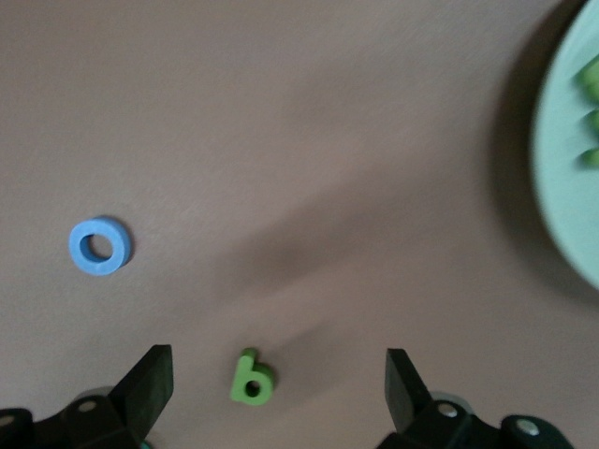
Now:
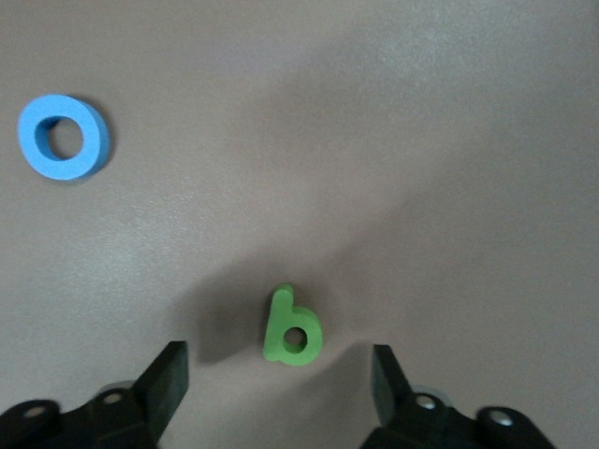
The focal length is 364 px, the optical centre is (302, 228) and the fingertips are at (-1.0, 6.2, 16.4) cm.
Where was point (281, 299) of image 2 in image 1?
[244, 362]
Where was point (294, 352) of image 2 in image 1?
[251, 396]
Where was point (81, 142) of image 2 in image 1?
[111, 249]
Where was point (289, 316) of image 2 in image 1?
[250, 373]
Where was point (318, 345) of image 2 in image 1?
[269, 394]
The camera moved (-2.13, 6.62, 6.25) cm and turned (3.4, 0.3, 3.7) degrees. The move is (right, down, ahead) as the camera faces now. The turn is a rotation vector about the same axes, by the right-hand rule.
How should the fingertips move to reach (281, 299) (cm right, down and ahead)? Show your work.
In image 1: (244, 362)
Lens distortion: small
Corrected for the turn = (244, 362) rotated by (-3.4, -0.3, -3.7) degrees = (250, 391)
Parallax in y = 391 - 299 = 92 px
Pixels from centre = 391 - 228 = 163 px
Depth = (focal length × move down - pixels from centre × move ahead) / parallax = (364 × 6.62 - 163 × 6.25) / 92 = (2409.68 - 1018.75) / 92 = 1390.93 / 92 = 15.1 cm
Right of the camera = (x - centre x) × depth / focal length = (281 - 302) × 15.1 / 364 = -0.9 cm
Down from the camera = (y - centre y) × depth / focal length = (299 - 228) × 15.1 / 364 = 2.9 cm
From the fingertips = (right, down, depth) - fingertips = (-0.9, 2.9, 15.1) - (-1.0, 6.2, 16.4) = (0.1, -3.3, -1.3) cm
Between the fingers? no
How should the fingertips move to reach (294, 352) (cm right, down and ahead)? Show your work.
In image 1: (251, 396)
Lens distortion: small
Corrected for the turn = (251, 396) rotated by (-3.4, -0.3, -3.7) degrees = (259, 426)
Parallax in y = 426 - 352 = 74 px
Pixels from centre = 426 - 228 = 198 px
Depth = (focal length × move down - pixels from centre × move ahead) / parallax = (364 × 6.62 - 198 × 6.25) / 74 = (2409.68 - 1237.5) / 74 = 1172.18 / 74 = 15.8 cm
Right of the camera = (x - centre x) × depth / focal length = (294 - 302) × 15.8 / 364 = -0.3 cm
Down from the camera = (y - centre y) × depth / focal length = (352 - 228) × 15.8 / 364 = 5.4 cm
From the fingertips = (right, down, depth) - fingertips = (-0.3, 5.4, 15.8) - (-1.0, 6.2, 16.4) = (0.7, -0.8, -0.6) cm
Between the fingers? yes
